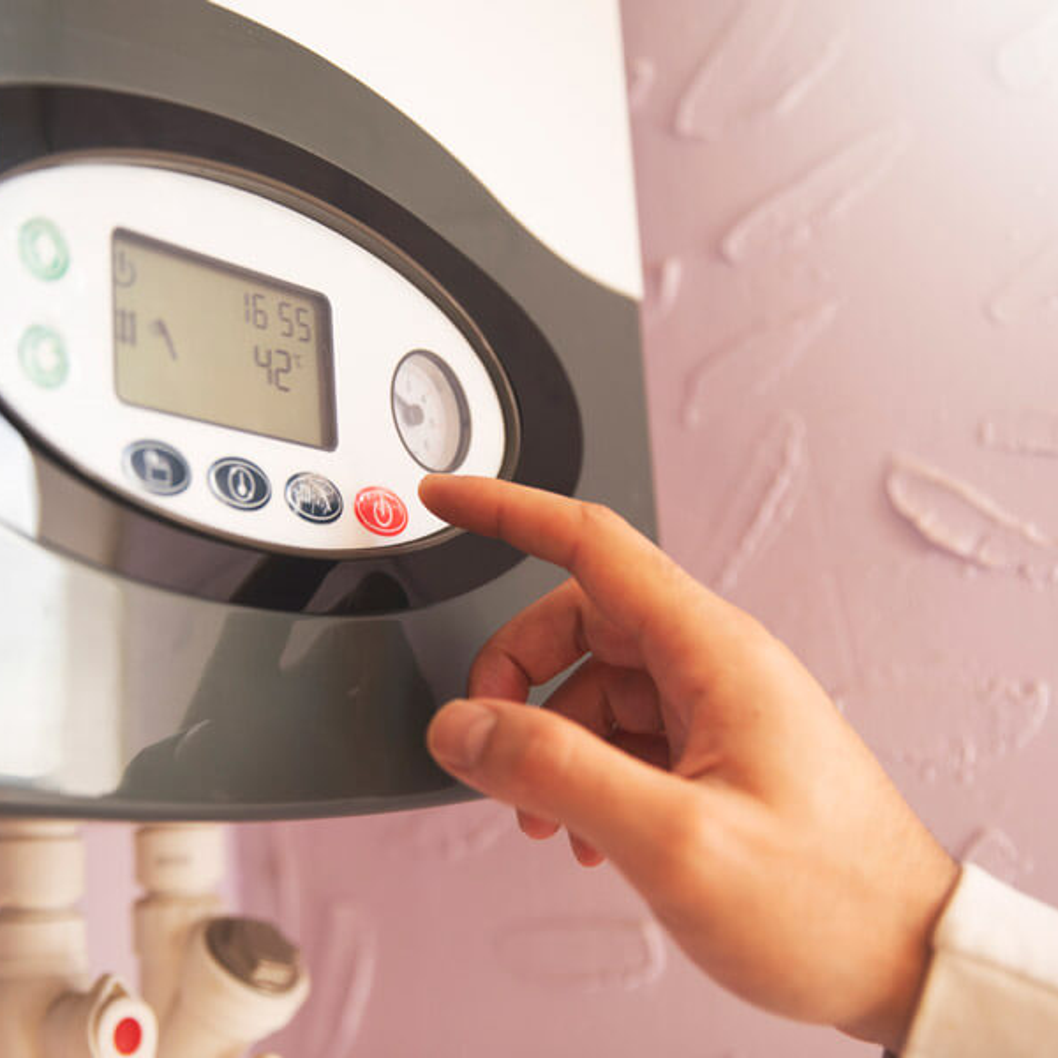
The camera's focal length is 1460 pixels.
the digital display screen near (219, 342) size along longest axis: 67 millimeters
